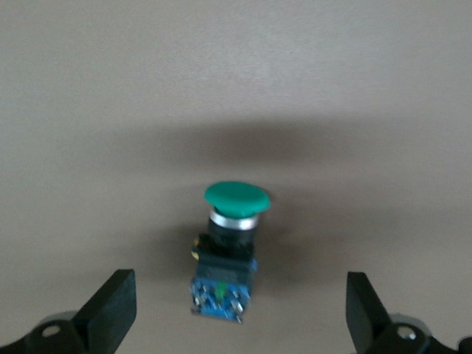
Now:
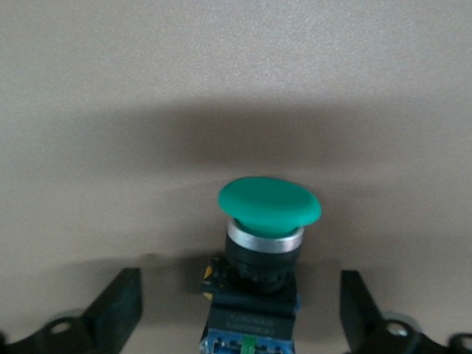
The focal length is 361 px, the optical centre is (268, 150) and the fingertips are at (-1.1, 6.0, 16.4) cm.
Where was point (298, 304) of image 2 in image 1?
[254, 262]
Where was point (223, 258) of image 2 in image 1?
[205, 234]
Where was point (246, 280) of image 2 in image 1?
[220, 246]
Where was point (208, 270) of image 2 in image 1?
[196, 242]
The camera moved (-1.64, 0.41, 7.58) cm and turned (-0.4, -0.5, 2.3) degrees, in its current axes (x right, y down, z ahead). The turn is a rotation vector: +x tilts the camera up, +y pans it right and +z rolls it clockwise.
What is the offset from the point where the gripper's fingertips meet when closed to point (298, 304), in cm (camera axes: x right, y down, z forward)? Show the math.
In image 1: (254, 262)
Lens distortion: small
With the camera's turn undone = (254, 262) rotated by (0.4, 0.5, -2.3) degrees = (262, 260)
Disparity in y = 260 - 304 = -44 px
Pixels from centre = 260 - 150 = 110 px
Depth = (focal length * move down - pixels from centre * move ahead) / disparity = (361 * 0.41 - 110 * 7.58) / (-44) = (148.01 - 833.8) / (-44) = -685.79 / (-44) = 15.6 cm
Right of the camera = (x - centre x) * depth / focal length = (298 - 268) * 15.6 / 361 = 1.3 cm
Down from the camera = (y - centre y) * depth / focal length = (304 - 150) * 15.6 / 361 = 6.7 cm
Offset = (right, down, depth) - fingertips = (1.3, 6.7, 15.6) - (-1.1, 6.0, 16.4) = (2.4, 0.7, -0.8) cm
Between the fingers? maybe
